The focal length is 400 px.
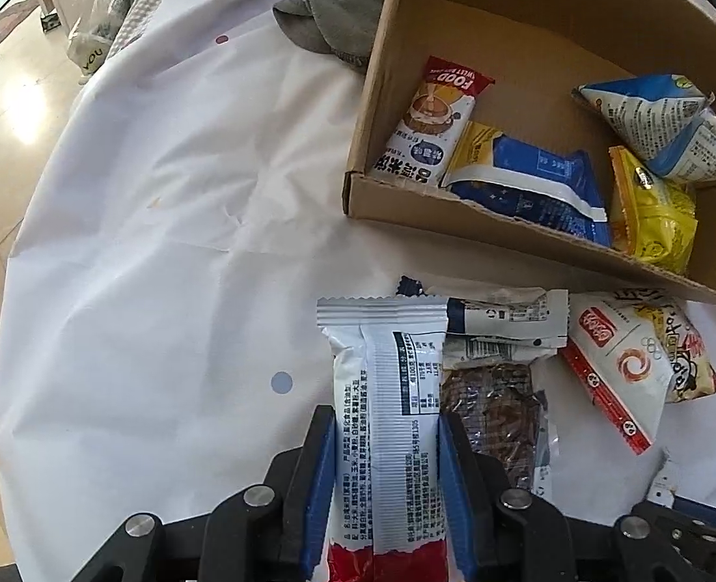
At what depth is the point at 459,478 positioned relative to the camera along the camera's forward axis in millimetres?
81

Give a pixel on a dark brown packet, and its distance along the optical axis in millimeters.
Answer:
(497,411), 170 millimeters

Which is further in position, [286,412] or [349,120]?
[349,120]

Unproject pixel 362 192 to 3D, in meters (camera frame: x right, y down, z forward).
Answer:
(0.001, -0.038, 0.153)

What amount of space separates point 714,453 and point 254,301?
32.8cm

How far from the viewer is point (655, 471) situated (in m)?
0.181

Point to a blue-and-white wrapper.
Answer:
[506, 312]

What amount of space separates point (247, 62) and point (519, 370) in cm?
27.1

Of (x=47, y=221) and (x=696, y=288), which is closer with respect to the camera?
(x=696, y=288)

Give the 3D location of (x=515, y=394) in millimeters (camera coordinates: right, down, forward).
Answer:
(73, 47, 172)

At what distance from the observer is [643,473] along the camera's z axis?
0.180m

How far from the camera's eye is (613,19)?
182 mm

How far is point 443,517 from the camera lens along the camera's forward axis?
10.3 cm

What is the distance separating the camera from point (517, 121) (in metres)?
0.228

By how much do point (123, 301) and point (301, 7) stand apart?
0.779 feet

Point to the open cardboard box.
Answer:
[513,235]

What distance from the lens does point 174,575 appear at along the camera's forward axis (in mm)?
60

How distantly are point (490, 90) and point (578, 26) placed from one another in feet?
0.307

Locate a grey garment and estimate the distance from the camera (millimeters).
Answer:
[344, 13], 239 millimeters

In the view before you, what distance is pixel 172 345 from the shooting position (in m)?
0.178

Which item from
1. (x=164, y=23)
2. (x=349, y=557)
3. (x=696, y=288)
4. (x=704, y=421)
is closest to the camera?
(x=349, y=557)
